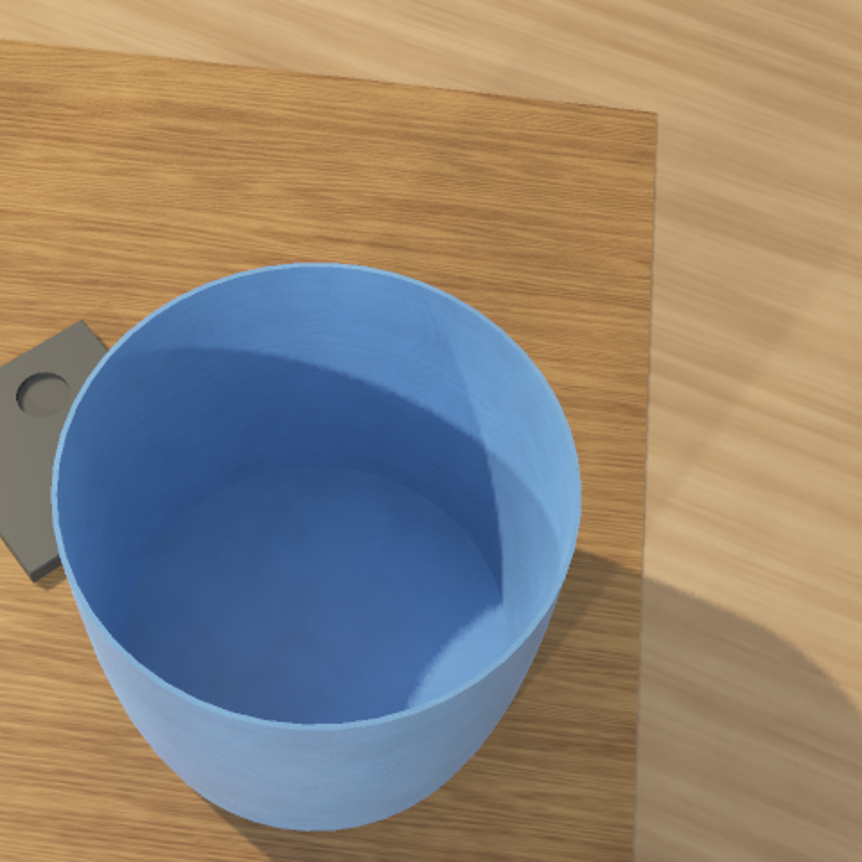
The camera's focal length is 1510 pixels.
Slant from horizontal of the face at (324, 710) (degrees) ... 0
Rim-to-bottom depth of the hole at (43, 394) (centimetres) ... 0.3
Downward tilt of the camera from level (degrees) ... 60
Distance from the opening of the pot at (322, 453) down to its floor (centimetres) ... 12.0
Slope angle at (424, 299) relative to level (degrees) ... 89
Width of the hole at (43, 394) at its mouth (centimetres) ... 2.1
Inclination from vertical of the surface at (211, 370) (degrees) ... 1
